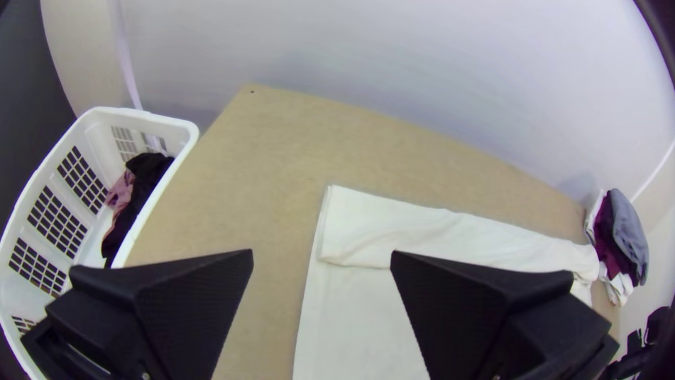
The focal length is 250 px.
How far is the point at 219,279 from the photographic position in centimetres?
7.3

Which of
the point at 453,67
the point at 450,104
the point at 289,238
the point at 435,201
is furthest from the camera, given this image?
the point at 450,104

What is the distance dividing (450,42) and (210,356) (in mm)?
495

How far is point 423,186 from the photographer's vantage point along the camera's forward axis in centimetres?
35.5

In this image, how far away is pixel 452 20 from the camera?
312mm

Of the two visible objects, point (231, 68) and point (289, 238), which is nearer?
point (289, 238)

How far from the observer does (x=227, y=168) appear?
0.31m

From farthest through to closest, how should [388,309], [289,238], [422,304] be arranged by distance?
[289,238] > [388,309] > [422,304]

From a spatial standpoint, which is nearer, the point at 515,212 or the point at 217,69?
the point at 515,212

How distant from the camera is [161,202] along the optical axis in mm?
258

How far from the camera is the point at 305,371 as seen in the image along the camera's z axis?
0.19m

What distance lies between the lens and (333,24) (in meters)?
0.36

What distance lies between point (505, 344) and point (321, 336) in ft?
0.69

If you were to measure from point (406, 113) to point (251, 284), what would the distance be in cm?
43.1

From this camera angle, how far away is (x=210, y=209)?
0.27 meters

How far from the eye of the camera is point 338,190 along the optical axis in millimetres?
317

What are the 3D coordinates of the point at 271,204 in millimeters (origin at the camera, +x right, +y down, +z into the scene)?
(-80, 18, 289)

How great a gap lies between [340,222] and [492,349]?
24.9cm

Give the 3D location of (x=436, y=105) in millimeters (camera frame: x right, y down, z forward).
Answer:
(206, -173, 454)

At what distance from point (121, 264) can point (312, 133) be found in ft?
1.09

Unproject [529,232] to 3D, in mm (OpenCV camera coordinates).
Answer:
(360, 76, 348)

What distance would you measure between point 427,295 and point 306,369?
18.5cm

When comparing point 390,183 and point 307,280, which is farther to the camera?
point 390,183
